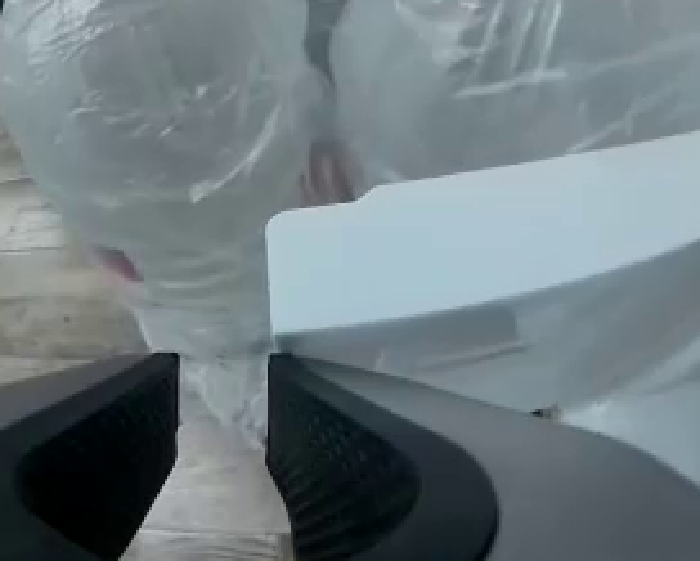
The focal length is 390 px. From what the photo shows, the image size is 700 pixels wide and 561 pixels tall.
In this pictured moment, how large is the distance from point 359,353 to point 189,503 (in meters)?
0.401

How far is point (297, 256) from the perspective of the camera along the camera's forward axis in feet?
0.364

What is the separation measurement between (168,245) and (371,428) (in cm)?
22.3

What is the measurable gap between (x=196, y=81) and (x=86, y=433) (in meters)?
0.178

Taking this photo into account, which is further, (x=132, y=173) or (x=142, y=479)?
(x=132, y=173)

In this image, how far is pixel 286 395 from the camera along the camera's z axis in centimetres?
10.7

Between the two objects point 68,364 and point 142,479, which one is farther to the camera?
point 68,364

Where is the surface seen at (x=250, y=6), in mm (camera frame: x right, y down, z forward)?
(-47, -150, 175)

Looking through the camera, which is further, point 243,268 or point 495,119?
point 243,268

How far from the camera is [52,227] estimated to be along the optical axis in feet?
1.809

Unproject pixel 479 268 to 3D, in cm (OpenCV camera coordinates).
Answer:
(3.7, -0.3, 11.7)

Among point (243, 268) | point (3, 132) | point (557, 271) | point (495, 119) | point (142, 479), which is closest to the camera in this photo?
point (142, 479)

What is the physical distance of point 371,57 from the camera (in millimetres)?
193

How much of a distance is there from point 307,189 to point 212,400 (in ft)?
0.972

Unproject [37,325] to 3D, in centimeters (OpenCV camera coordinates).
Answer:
(-45.0, 9.5, 46.9)

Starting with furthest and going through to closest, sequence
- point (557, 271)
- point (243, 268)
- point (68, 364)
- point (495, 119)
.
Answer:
point (68, 364) → point (243, 268) → point (495, 119) → point (557, 271)

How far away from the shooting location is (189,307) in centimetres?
35.1

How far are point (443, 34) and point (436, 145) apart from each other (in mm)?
54

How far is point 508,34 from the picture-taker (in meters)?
0.146

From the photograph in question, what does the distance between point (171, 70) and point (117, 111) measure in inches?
1.52

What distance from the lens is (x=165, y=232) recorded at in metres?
0.239

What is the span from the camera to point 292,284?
0.110 meters

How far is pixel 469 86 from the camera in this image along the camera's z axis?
0.165 m
